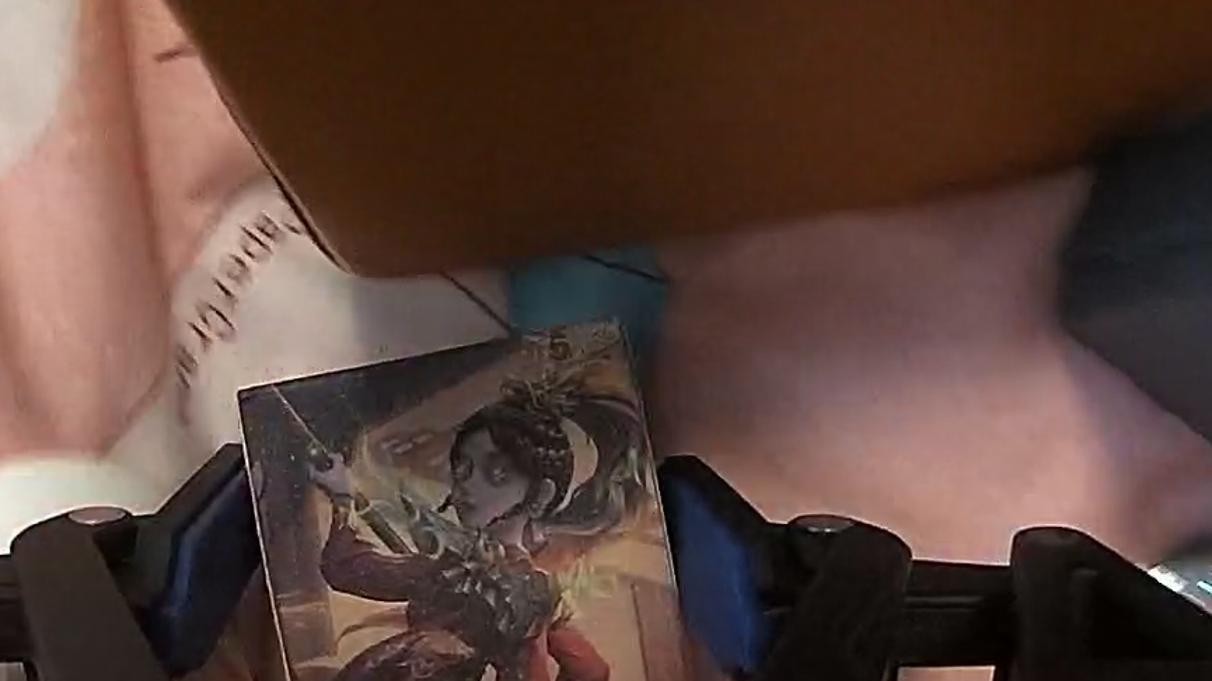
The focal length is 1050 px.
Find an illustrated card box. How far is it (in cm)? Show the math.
Position in the image: (474, 590)
Opposite edges: (276, 610), (667, 546)
Apparent size = √((667 - 276)² + (610 - 546)²) = 396 px
Real size ≈ 5.0 cm
Distance from the camera = focal length · real size / apparent size = 1050 · 5.0 / 396 = 13.3 cm
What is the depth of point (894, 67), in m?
0.098
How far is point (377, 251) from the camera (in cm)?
14.0
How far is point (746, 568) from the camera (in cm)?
10.7
